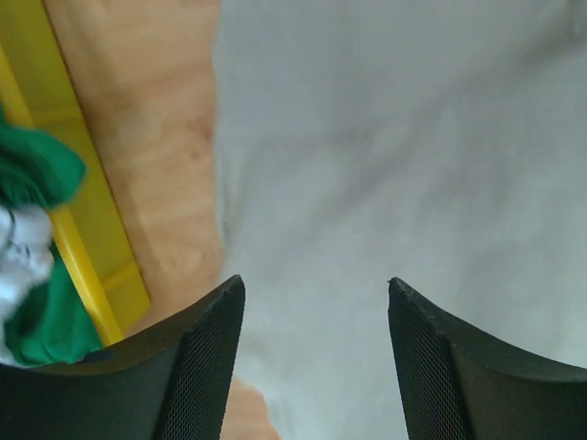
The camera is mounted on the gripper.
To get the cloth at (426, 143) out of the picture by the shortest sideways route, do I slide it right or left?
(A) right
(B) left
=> A
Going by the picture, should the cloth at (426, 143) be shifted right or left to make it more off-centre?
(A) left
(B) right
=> B
